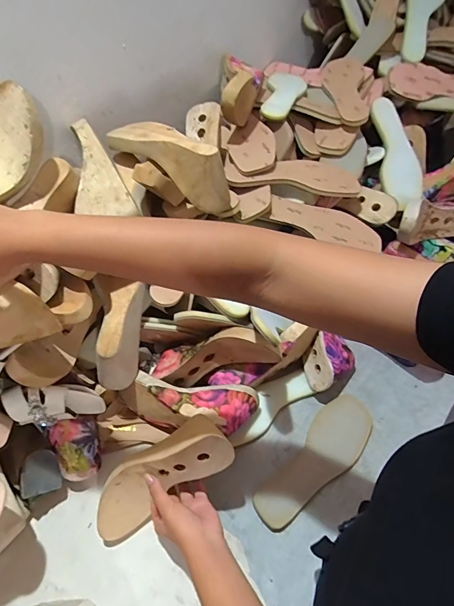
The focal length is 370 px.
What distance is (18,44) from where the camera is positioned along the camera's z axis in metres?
0.503

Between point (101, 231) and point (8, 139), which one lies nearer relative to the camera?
point (101, 231)

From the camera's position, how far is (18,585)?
509 millimetres

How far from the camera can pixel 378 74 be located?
2.663ft

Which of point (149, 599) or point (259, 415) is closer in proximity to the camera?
point (149, 599)

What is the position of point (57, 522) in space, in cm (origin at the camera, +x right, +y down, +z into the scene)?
(-24.9, 32.3, 53.7)

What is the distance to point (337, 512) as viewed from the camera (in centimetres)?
54.2

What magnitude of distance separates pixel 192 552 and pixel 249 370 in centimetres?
27.8

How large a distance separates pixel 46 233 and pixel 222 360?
37.7 cm

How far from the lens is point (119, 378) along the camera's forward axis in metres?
0.555

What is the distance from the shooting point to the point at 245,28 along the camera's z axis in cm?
98.4

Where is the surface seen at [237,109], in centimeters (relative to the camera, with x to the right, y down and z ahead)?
(1.7, -32.1, 61.1)

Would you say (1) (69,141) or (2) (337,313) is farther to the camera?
(1) (69,141)

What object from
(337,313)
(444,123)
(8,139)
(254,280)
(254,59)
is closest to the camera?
(337,313)

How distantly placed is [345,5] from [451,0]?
0.822 feet

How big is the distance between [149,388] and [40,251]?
0.324 meters

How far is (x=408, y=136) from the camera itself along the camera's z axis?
739 mm

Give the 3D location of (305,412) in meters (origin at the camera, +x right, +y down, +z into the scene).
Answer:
(0.135, 0.189, 0.634)

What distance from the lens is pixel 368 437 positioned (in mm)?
603

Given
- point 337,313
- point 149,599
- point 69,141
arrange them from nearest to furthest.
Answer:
point 337,313 < point 149,599 < point 69,141

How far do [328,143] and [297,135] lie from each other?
0.261 ft

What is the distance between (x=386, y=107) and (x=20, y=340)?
777 millimetres

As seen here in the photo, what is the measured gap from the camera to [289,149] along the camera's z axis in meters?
0.706
